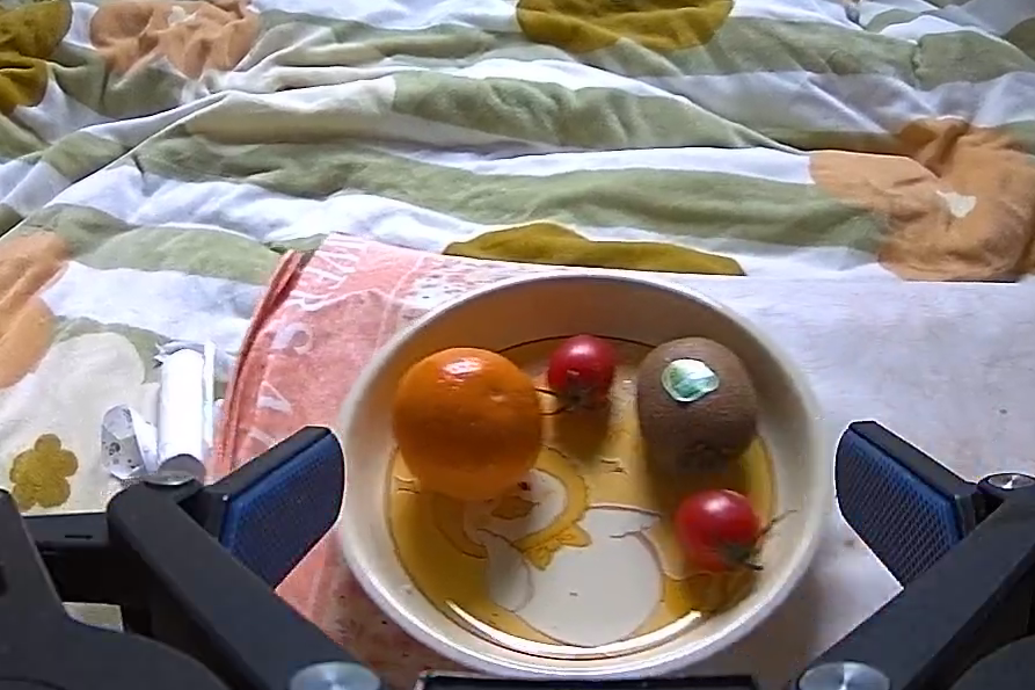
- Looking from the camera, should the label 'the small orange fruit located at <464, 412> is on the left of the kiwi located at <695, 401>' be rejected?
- no
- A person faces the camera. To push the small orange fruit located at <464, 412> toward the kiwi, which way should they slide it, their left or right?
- left
